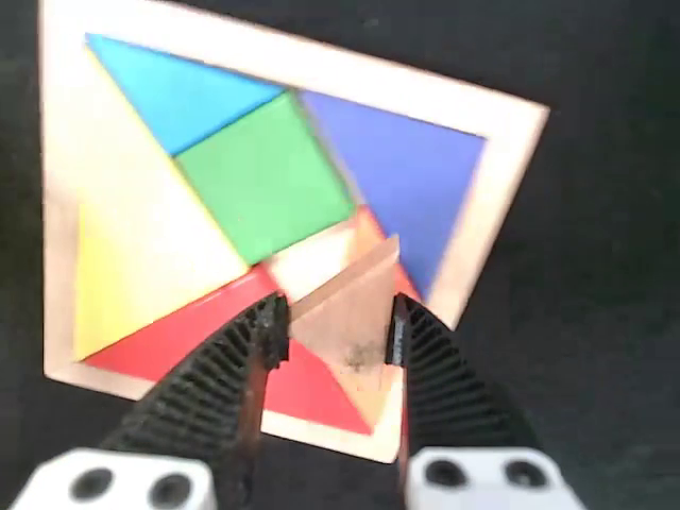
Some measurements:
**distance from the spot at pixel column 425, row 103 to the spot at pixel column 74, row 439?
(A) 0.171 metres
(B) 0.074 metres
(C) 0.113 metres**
(A) 0.171 metres

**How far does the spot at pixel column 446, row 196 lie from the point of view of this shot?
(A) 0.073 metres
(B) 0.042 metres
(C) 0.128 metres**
(C) 0.128 metres

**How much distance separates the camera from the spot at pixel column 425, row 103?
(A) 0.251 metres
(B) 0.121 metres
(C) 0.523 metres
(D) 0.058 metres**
(B) 0.121 metres

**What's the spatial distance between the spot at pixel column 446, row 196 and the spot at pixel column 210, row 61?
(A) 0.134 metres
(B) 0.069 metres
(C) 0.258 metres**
(B) 0.069 metres

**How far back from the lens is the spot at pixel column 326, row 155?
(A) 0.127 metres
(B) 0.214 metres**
(A) 0.127 metres

